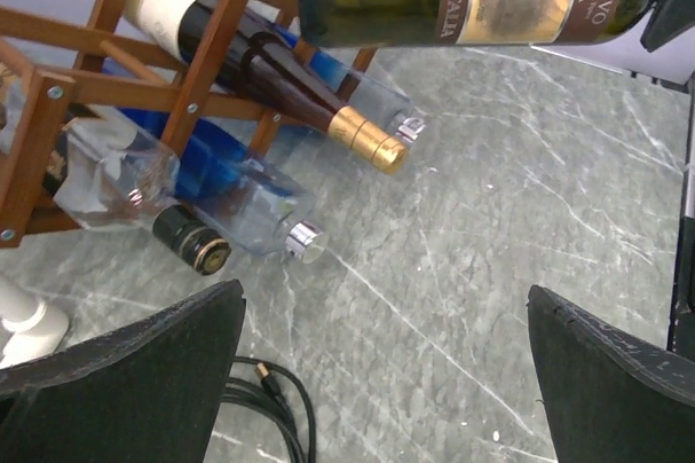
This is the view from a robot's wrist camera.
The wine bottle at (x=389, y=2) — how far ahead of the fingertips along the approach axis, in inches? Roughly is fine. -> Roughly 7 inches.
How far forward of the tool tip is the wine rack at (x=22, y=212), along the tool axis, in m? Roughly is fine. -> Looks like 0.13 metres.
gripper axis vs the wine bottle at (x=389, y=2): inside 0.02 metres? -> Yes.
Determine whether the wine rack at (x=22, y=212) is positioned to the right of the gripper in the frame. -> No.
